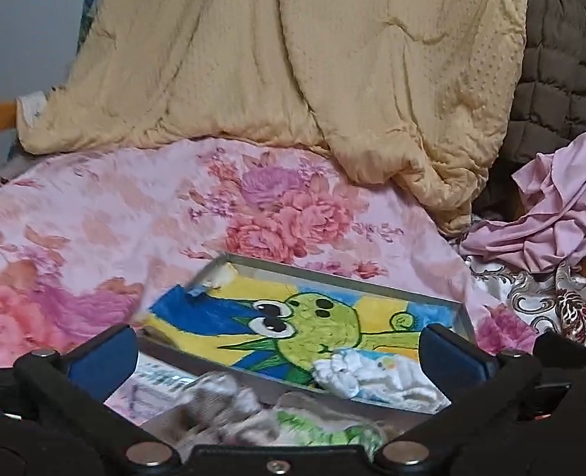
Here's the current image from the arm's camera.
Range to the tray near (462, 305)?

56.6 centimetres

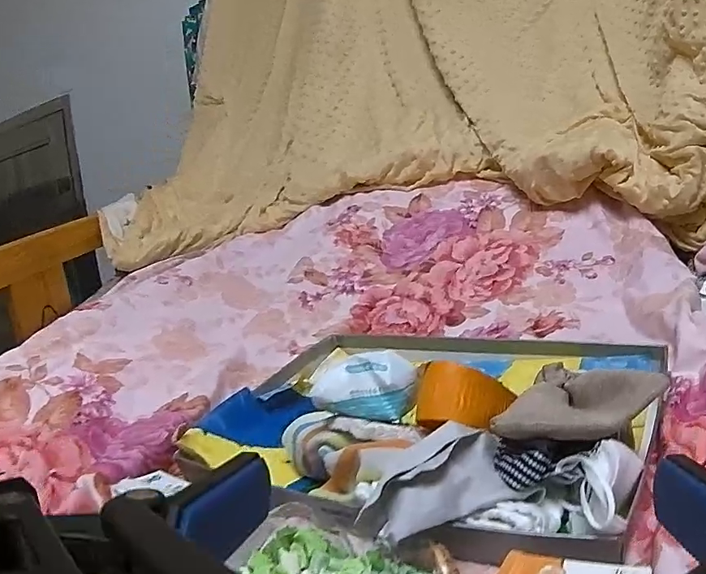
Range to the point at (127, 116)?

162.2 centimetres

